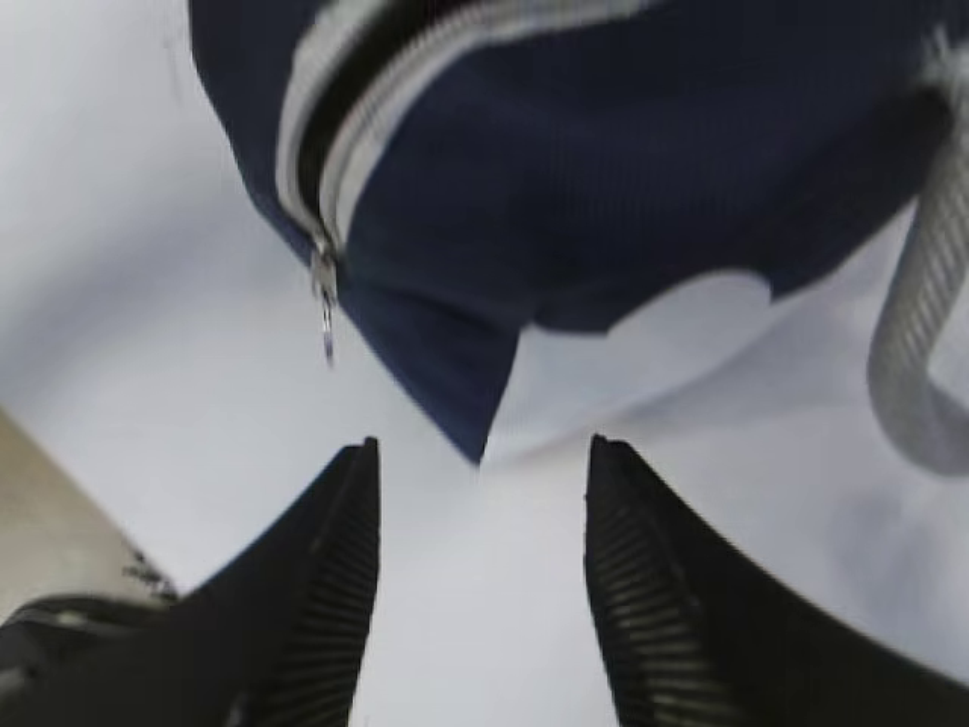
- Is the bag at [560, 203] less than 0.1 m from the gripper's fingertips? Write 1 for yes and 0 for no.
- 1
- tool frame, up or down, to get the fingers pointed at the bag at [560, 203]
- up
